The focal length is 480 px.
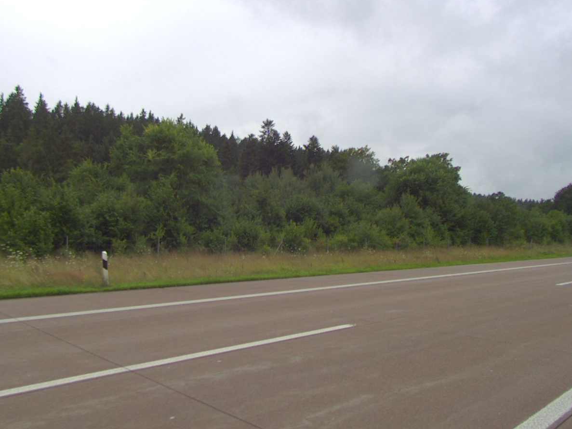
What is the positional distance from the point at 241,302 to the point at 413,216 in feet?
156

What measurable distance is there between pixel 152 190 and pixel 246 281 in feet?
62.0

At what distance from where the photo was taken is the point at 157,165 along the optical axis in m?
33.9

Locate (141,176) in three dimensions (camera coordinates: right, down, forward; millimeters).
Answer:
(-11515, -2920, 37067)

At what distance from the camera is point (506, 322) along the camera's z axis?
29.1ft

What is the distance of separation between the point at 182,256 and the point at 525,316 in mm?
19290

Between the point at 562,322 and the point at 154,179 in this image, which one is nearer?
the point at 562,322

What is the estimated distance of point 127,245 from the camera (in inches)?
1150

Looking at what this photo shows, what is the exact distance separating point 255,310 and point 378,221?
1731 inches

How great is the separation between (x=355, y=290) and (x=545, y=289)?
5.60 meters

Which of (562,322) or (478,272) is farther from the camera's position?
(478,272)

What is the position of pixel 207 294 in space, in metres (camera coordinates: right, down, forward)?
(-1.96, 1.91, 11.71)

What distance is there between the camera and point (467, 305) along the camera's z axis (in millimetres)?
10837

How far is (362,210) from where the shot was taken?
52.6m

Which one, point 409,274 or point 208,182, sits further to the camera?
point 208,182

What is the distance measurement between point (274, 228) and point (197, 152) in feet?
31.0

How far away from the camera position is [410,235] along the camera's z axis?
5061 centimetres

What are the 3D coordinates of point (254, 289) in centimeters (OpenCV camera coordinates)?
(-85, 195, 1279)

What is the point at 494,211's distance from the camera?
232 ft

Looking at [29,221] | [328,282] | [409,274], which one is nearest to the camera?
[328,282]

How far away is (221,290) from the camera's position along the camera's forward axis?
1238cm

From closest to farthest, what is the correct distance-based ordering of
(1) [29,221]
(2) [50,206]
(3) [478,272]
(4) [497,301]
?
(4) [497,301]
(3) [478,272]
(1) [29,221]
(2) [50,206]

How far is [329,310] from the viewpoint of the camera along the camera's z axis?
9698 millimetres
